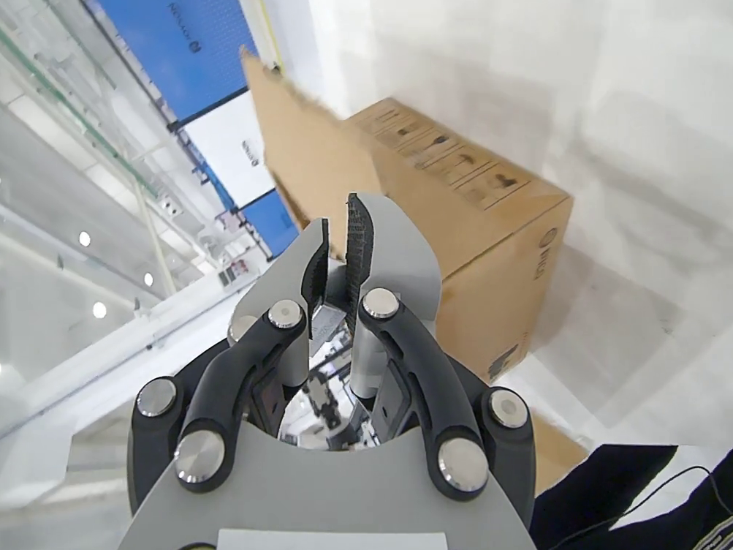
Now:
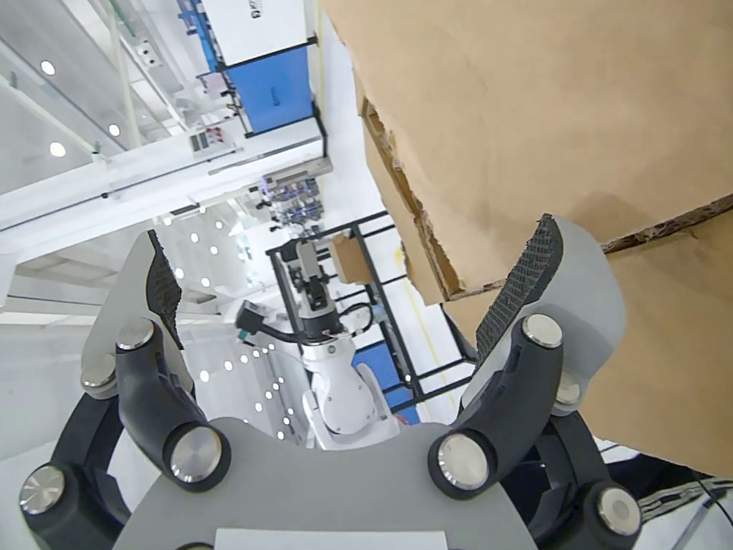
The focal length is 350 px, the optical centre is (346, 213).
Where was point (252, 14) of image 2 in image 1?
[252, 163]
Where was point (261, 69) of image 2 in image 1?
[270, 202]
